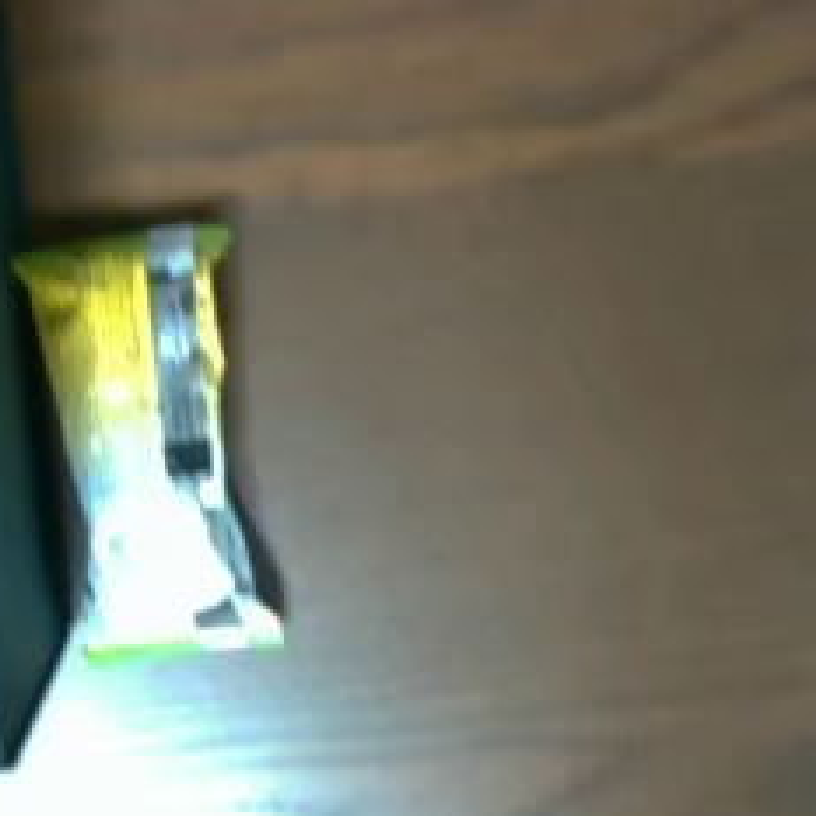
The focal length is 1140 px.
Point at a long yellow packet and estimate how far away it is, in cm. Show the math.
Position in the image: (120, 288)
Endpoints: (121, 239), (175, 649)
Size in pixels = sqrt((175 - 121)^2 + (649 - 239)^2) = 414 px
Physical size ≈ 11.5 cm
Distance from the camera = focal length * physical size / size in pixels = 1140 * 11.5 / 414 = 31.7 cm
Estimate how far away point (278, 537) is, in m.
0.337
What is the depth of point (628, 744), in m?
0.354
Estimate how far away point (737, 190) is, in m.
0.319
